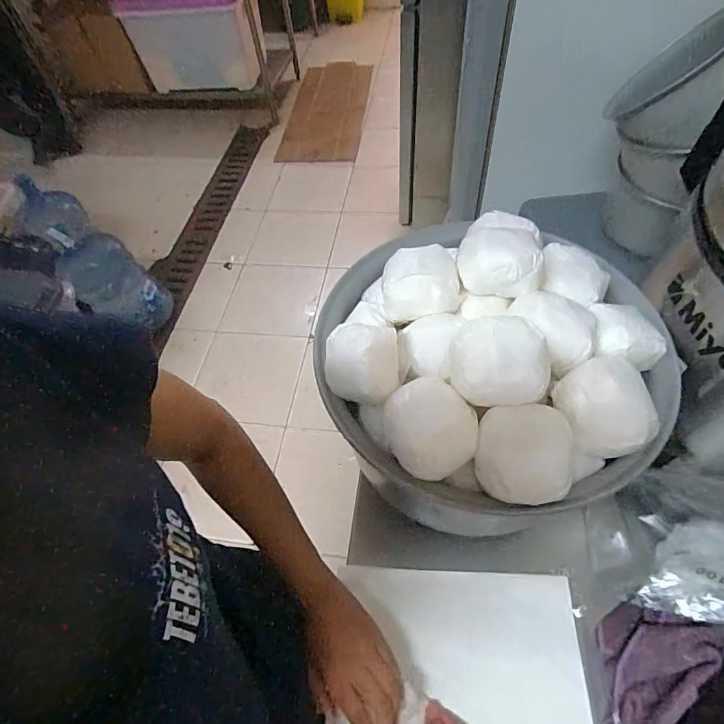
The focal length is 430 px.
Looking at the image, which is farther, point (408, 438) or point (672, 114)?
point (672, 114)

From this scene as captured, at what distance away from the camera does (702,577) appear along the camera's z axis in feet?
1.540

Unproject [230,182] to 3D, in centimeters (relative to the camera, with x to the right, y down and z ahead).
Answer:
(-61.4, -83.8, 202.6)

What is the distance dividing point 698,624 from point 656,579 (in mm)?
49

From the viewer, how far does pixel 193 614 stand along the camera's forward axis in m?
0.226

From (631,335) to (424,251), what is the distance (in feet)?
0.688

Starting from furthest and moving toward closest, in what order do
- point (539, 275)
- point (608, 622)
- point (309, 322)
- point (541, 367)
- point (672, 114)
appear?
point (309, 322)
point (672, 114)
point (608, 622)
point (539, 275)
point (541, 367)

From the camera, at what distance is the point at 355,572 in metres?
0.530

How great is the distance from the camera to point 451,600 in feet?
1.713

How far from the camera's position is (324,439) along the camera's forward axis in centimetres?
142.2

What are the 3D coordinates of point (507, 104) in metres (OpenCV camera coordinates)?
(0.288, -0.511, 0.862)

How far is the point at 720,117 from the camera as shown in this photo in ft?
1.570

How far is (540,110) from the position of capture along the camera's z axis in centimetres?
85.4

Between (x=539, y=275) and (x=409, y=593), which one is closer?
(x=539, y=275)

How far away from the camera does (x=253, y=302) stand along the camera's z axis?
1745 millimetres

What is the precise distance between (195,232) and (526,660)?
1895 mm

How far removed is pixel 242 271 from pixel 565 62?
140.1 centimetres

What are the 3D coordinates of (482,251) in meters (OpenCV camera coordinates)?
(0.116, -0.106, 0.417)

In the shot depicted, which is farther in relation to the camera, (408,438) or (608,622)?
(608,622)

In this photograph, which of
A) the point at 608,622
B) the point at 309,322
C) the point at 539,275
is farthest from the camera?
the point at 309,322

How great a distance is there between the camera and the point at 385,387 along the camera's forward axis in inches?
15.27

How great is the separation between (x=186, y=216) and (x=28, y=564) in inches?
71.11

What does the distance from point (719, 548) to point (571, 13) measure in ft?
2.257
